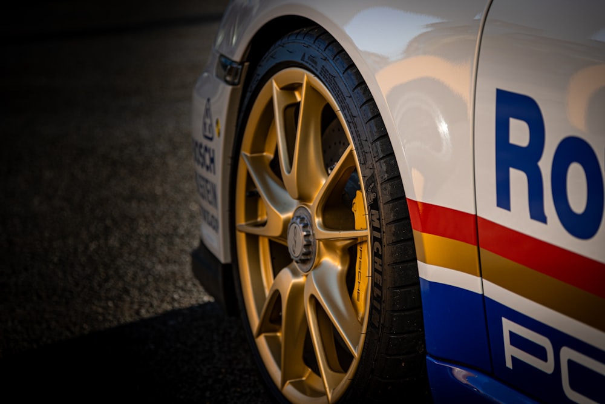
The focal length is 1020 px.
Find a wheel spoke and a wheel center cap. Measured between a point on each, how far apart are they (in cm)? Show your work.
Wheel spoke: at (307, 148), depth: about 164.0 cm
Wheel center cap: at (301, 240), depth: about 161.3 cm
Gap in the image plane: about 14.6 cm
Depth gap = 164.0 - 161.3 = 2.7 cm
Total distance = sqrt(gap in the image plane^2 + depth gap^2) = sqrt(14.6^2 + 2.7^2) = 14.8 cm
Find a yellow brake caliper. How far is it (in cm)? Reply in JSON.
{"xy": [360, 258], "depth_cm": 156.5}
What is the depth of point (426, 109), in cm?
135.5
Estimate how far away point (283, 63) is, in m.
1.654
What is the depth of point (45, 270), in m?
2.426
